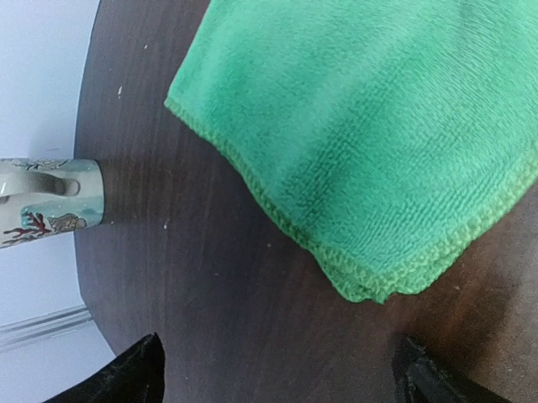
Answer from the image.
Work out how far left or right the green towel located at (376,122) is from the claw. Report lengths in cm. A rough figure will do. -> Maybe 3cm to the right.
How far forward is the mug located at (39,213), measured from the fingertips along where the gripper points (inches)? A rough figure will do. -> 4in or so.
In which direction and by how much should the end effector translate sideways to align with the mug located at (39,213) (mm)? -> That's 221mm to the left.
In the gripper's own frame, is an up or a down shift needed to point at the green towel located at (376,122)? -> The gripper should go up.
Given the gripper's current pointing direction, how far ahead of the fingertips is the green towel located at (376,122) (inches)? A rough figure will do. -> The green towel located at (376,122) is 1in ahead.
